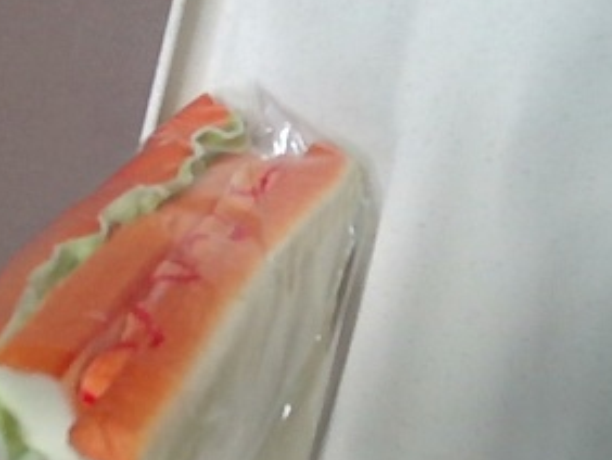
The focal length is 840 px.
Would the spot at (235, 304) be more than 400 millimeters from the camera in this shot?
no
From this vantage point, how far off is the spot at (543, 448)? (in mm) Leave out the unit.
218
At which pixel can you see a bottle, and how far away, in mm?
not in frame
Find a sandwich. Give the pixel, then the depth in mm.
(150, 376), 130 millimeters
